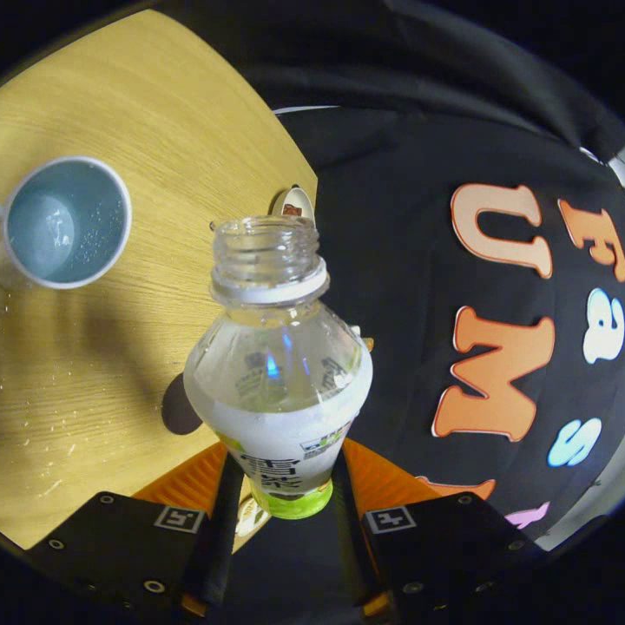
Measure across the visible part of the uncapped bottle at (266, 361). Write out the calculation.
Physical size: about 5.5 cm
Edge pixels: (195, 345), (370, 385)
Size in the image = sqrt((370 - 195)^2 + (385 - 345)^2) = 180 px
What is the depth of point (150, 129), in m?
0.211
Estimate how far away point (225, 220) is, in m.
0.380
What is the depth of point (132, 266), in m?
0.238
